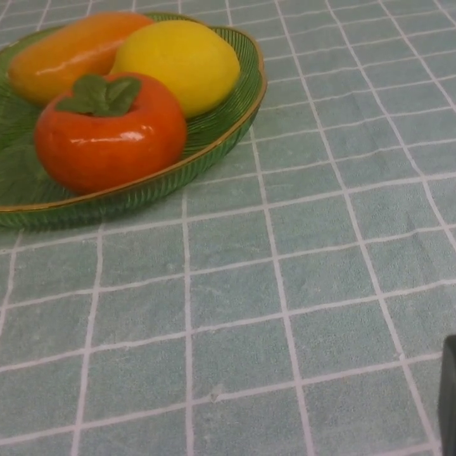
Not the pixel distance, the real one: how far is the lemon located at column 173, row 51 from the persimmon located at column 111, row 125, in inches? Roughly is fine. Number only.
3
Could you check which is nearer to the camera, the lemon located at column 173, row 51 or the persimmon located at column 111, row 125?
persimmon
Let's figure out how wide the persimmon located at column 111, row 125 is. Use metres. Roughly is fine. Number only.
0.08
